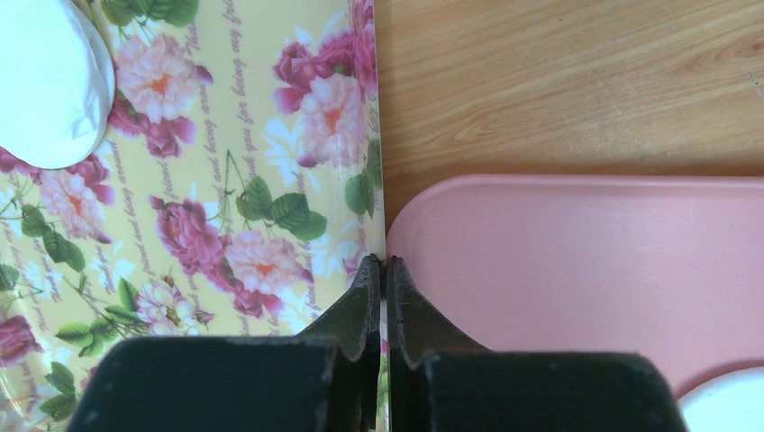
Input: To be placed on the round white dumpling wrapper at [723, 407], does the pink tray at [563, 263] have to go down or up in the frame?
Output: down
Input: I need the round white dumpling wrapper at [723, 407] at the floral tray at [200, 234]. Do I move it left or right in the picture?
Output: left
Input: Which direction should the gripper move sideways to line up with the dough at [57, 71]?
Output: left
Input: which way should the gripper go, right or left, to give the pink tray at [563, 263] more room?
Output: left
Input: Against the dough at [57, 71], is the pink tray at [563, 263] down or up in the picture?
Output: down
